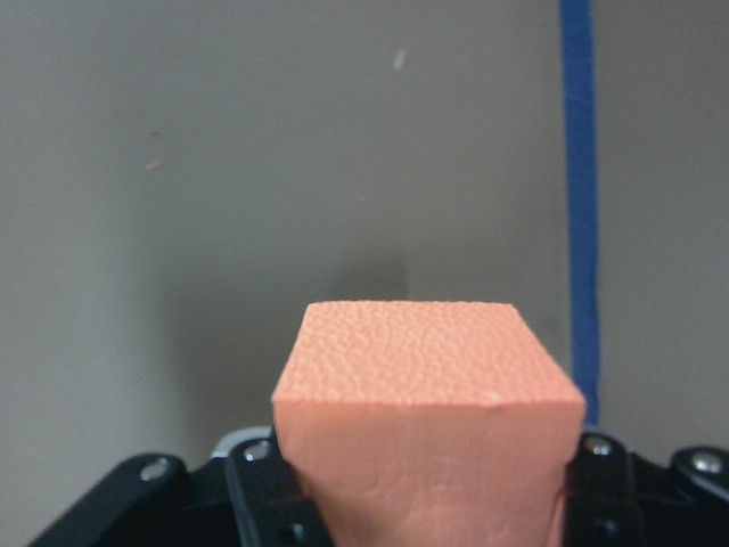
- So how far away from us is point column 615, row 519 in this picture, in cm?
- 8.3 centimeters
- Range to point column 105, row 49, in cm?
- 15.5 centimeters
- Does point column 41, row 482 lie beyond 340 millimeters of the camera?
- no
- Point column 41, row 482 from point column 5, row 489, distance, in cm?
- 1.4 centimeters
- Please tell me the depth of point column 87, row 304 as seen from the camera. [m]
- 0.174 meters
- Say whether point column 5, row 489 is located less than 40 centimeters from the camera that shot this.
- yes
